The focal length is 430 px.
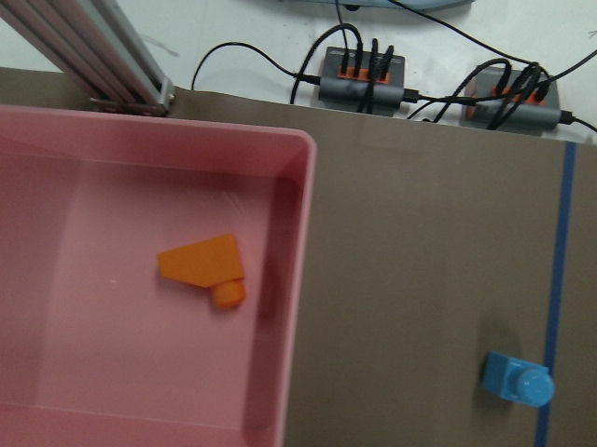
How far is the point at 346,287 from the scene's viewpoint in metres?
0.380

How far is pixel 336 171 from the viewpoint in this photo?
39.4cm

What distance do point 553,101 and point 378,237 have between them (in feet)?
0.907

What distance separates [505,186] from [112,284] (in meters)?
0.363

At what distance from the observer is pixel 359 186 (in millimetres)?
392

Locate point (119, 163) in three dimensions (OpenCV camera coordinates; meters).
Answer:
(-0.164, -0.054, 0.394)

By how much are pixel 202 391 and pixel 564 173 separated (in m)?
0.377

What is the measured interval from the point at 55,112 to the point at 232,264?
6.62 inches

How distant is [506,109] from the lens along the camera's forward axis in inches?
17.30

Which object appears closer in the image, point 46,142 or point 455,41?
point 46,142

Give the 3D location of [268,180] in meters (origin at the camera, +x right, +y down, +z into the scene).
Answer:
(-0.029, -0.038, 0.391)

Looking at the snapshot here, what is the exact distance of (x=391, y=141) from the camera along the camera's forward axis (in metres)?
0.398

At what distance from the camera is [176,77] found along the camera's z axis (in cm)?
51.9

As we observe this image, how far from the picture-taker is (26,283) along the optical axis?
0.380 m

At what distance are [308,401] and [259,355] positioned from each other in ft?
0.187

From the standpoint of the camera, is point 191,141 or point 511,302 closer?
point 191,141

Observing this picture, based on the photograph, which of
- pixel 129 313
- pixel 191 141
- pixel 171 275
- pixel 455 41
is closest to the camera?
pixel 191 141

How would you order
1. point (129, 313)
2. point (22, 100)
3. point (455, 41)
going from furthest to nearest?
point (455, 41), point (22, 100), point (129, 313)

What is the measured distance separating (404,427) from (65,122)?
361 mm

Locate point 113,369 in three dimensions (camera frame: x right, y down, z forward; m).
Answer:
(-0.160, 0.127, 0.371)

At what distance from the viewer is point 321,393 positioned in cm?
36.9

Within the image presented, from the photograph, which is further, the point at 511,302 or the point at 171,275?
the point at 511,302

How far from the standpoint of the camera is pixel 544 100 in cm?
47.9
